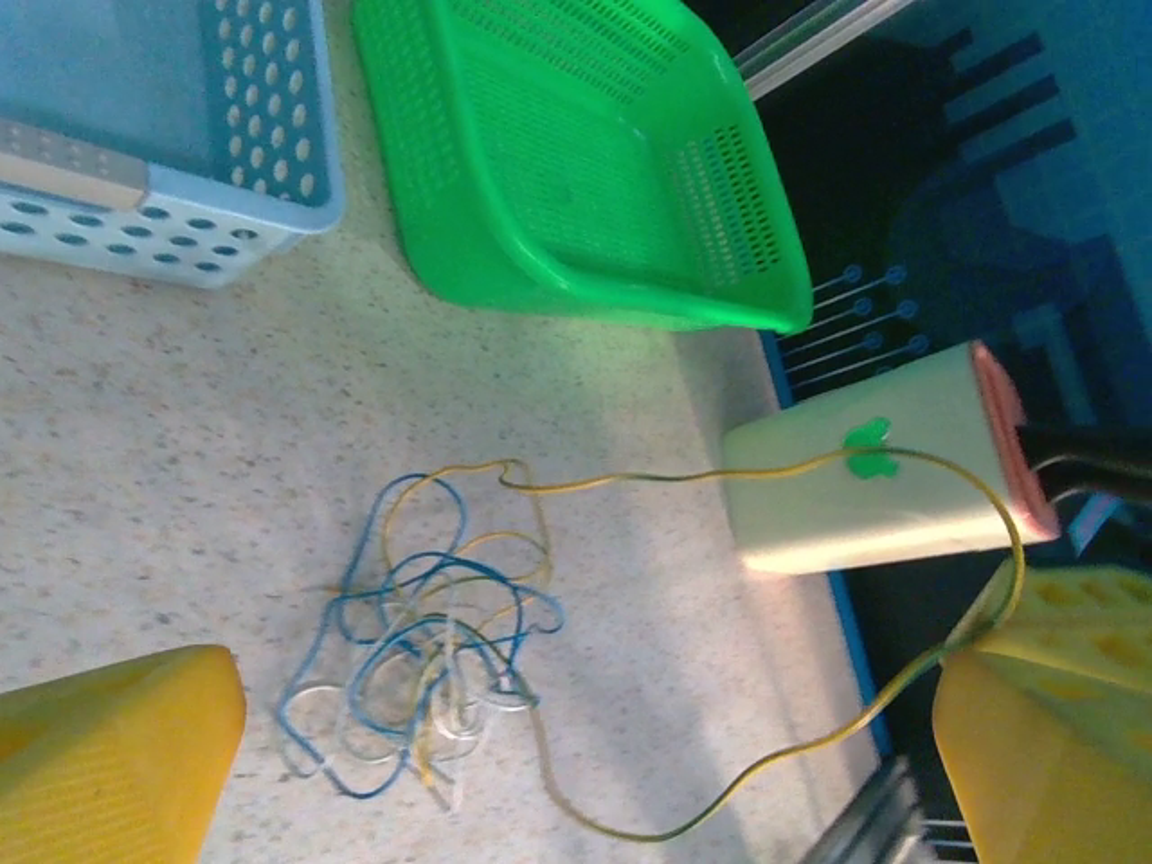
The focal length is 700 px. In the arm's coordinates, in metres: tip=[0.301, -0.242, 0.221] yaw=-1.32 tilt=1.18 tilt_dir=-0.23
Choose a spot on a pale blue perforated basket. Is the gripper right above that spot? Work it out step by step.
Pale blue perforated basket: pixel (126, 175)
Spot straight below the gripper: (83, 745)
Gap right in the image ≈ -0.056 m (measured in the arm's xy plane; from this camera angle, the point appears right of the landing spot)
Gap up in the image ≈ 0.138 m
Image right, in the arm's axes = (cos(yaw), sin(yaw)) = (cos(-1.32), sin(-1.32)) = (0.248, -0.969)
Image up, in the arm's axes = (-sin(yaw), cos(yaw)) = (0.969, 0.248)
Move = gap right × image right + gap up × image up = -0.056 × (0.248, -0.969) + 0.138 × (0.969, 0.248) = (0.120, 0.088) m
Target = tip + move = (0.301, -0.242) + (0.120, 0.088) = (0.421, -0.154) m
Length of the move = √(0.120² + 0.088²) = 0.149 m
Lined up (within 0.02 m)? 0.149 ≥ 0.02, so no
